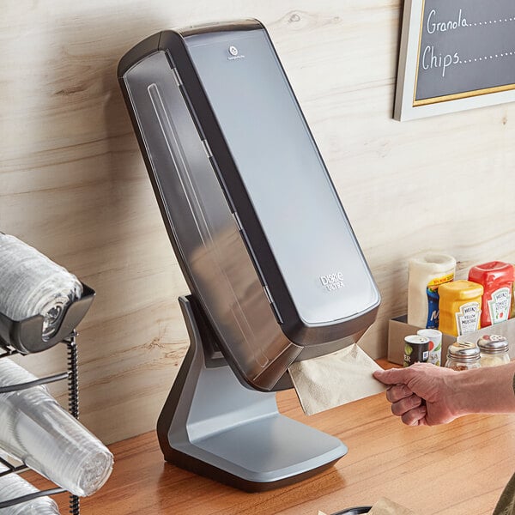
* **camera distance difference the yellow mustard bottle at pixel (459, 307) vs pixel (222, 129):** 0.43 m
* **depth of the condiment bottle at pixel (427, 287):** 2.20 m
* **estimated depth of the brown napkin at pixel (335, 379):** 1.77 m
